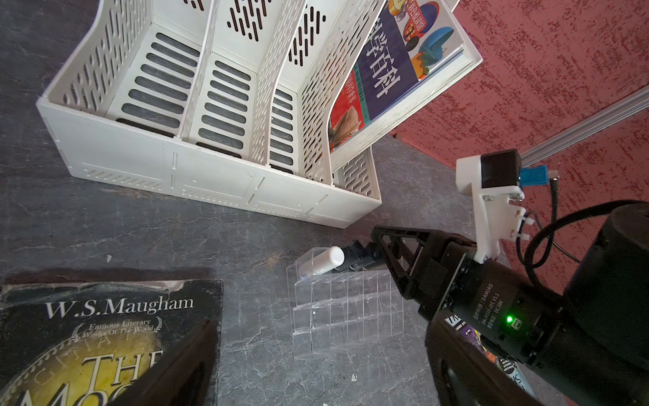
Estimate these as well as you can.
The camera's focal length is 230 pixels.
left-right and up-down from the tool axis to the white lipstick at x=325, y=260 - right by 0.003 m, down by 0.061 m
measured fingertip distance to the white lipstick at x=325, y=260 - 0.129 m
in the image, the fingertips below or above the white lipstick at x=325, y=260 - below
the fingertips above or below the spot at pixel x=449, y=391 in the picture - above
